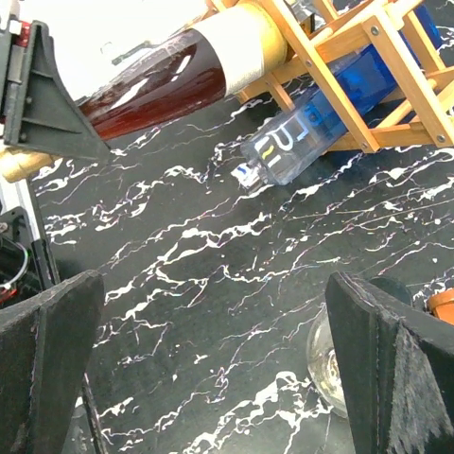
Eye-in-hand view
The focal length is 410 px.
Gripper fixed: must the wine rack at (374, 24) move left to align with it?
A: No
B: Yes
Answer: B
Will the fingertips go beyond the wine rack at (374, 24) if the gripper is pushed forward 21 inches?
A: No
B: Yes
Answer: B
